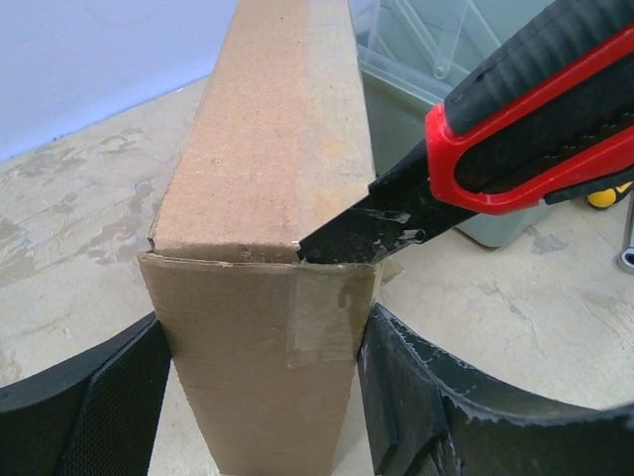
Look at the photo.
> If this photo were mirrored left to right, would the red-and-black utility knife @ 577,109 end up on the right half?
no
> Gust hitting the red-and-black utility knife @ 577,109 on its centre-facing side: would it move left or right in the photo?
right
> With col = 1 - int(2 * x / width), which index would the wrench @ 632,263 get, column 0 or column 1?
column 0
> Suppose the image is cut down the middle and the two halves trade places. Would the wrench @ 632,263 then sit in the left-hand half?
yes
